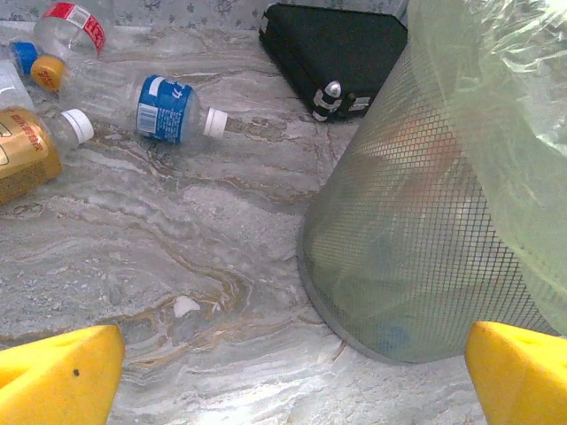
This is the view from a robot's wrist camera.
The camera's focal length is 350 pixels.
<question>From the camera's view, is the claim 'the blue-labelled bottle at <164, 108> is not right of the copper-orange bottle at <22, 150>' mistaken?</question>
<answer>yes</answer>
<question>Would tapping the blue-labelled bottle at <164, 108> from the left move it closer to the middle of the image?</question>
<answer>yes</answer>
